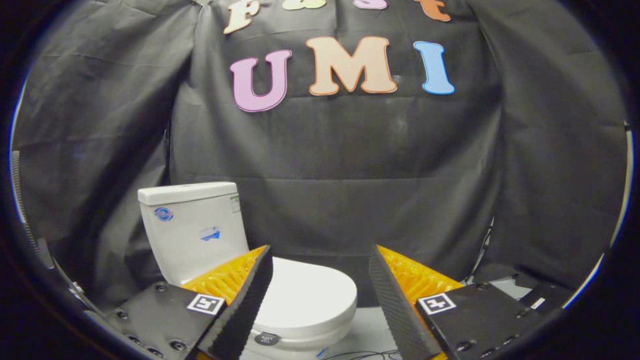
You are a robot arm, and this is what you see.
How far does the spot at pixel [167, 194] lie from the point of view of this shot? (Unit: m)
Close to 0.452 m.
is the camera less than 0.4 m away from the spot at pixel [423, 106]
no
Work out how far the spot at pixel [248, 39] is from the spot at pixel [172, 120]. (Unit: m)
Around 0.593 m.
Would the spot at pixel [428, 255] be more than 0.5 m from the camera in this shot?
yes
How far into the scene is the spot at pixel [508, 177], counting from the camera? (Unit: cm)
It's about 73.0 cm away.
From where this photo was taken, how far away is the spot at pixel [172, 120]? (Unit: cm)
The camera is 83.4 cm from the spot at pixel [172, 120].
